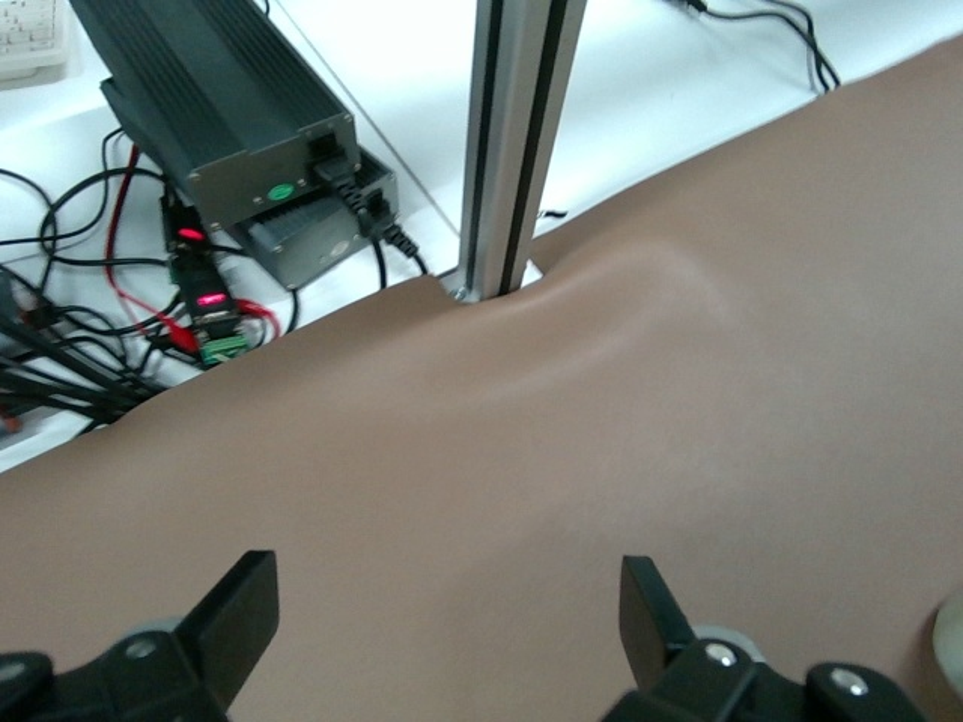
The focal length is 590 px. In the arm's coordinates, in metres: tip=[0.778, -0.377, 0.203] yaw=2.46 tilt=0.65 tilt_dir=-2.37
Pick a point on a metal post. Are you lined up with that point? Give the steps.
Metal post: pixel (509, 149)
Going straight down, the gripper lands at: (439, 660)
Gap right in the picture ~ 0.029 m
Gap up in the picture ~ 0.239 m
Picture right, in the arm's axes = (cos(yaw), sin(yaw)) = (cos(2.46), sin(2.46)) = (-0.777, 0.630)
Picture up, in the arm's axes = (-sin(yaw), cos(yaw)) = (-0.630, -0.777)
Move = gap right * picture right + gap up * picture up = 0.029 * (-0.777, 0.630) + 0.239 * (-0.630, -0.777) = (-0.173, -0.167) m
Goal = tip + move = (0.778, -0.377) + (-0.173, -0.167) = (0.605, -0.544) m
Distance to move = sqrt((-0.173)**2 + (-0.167)**2) = 0.240 m
Lined up (within 0.02 m)? 0.240 >= 0.02, so no
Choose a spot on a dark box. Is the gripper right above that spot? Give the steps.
Dark box: pixel (226, 106)
Going straight down, the gripper lands at: (439, 660)
Gap right in the picture ~ -0.158 m
Gap up in the picture ~ 0.330 m
Picture right, in the arm's axes = (cos(yaw), sin(yaw)) = (cos(2.46), sin(2.46)) = (-0.777, 0.630)
Picture up, in the arm's axes = (-sin(yaw), cos(yaw)) = (-0.630, -0.777)
Move = gap right * picture right + gap up * picture up = -0.158 * (-0.777, 0.630) + 0.330 * (-0.630, -0.777) = (-0.085, -0.356) m
Goal = tip + move = (0.778, -0.377) + (-0.085, -0.356) = (0.693, -0.733) m
Distance to move = sqrt((-0.085)**2 + (-0.356)**2) = 0.366 m
Lined up (within 0.02 m)? 0.366 >= 0.02, so no
